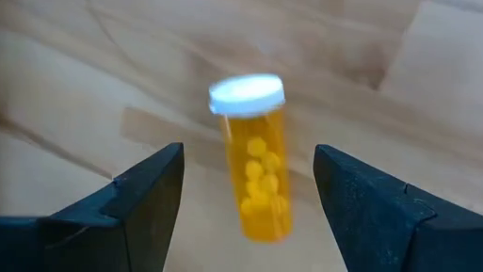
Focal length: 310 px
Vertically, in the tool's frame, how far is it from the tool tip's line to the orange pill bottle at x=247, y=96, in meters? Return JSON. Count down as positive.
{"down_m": -0.020}
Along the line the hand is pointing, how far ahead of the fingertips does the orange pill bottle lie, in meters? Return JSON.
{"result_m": 0.009}
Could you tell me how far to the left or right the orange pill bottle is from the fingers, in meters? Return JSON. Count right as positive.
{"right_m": -0.003}
